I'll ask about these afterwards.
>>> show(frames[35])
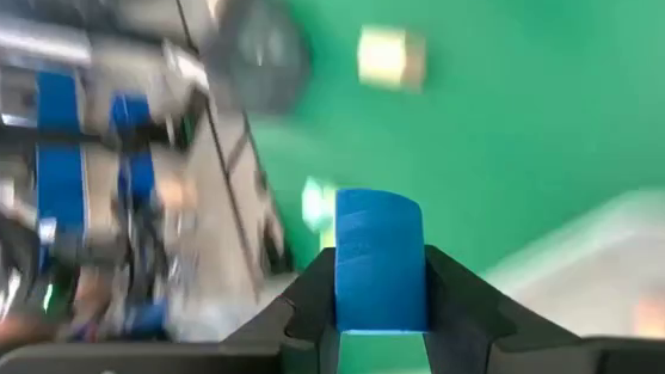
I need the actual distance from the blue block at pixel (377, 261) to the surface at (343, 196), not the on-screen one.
17 millimeters.
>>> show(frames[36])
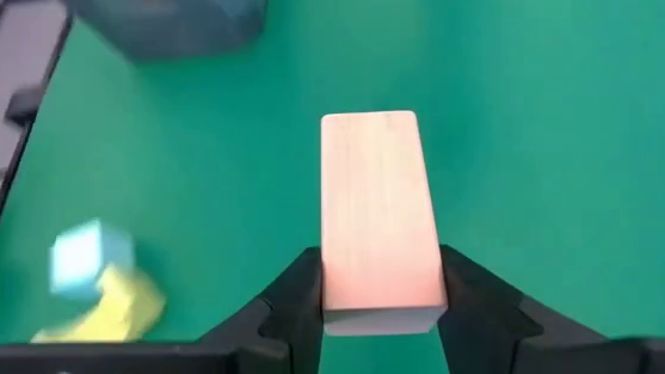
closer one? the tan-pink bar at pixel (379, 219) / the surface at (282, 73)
The tan-pink bar at pixel (379, 219).
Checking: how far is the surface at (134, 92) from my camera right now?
306 millimeters.
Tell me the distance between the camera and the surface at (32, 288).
254 millimeters.
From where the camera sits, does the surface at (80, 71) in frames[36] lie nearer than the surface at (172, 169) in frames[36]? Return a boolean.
False
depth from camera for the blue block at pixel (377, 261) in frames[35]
85 millimeters.
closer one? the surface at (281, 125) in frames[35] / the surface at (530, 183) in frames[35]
The surface at (530, 183) in frames[35].
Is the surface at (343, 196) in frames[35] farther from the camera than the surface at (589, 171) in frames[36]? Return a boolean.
False
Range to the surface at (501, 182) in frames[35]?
298 millimeters.
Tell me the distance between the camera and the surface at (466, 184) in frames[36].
220 millimeters.
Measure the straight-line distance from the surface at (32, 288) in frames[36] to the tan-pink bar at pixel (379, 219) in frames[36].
270 millimeters.
